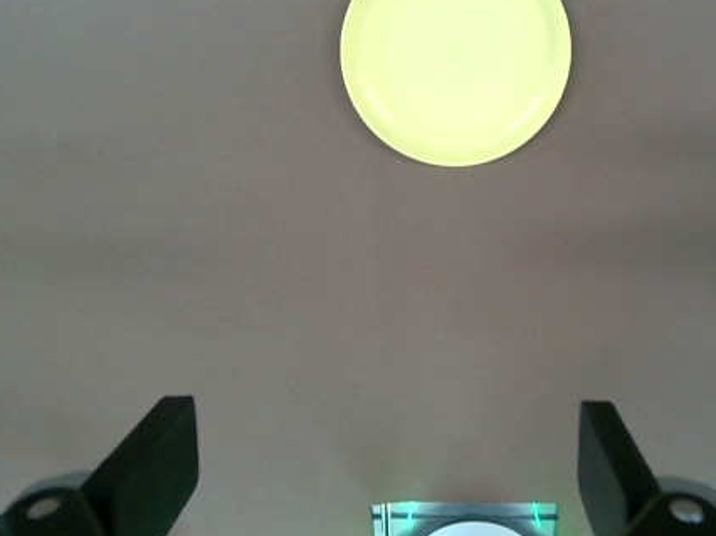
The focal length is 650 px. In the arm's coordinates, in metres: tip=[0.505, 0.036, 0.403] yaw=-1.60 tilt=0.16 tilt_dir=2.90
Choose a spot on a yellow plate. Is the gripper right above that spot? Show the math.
Yellow plate: pixel (454, 36)
Where the gripper would land: (436, 122)
Gap right in the image ≈ 0.015 m
Gap up in the image ≈ 0.071 m
Image right, in the arm's axes = (cos(yaw), sin(yaw)) = (cos(-1.60), sin(-1.60)) = (-0.029, -1.000)
Image up, in the arm's axes = (-sin(yaw), cos(yaw)) = (1.000, -0.029)
Move = gap right × image right + gap up × image up = 0.015 × (-0.029, -1.000) + 0.071 × (1.000, -0.029) = (0.071, -0.017) m
New position = tip + move = (0.505, 0.036) + (0.071, -0.017) = (0.576, 0.019) m
Length of the move = √(0.071² + (-0.017)²) = 0.073 m
Lined up (within 0.02 m)? 0.073 ≥ 0.02, so no
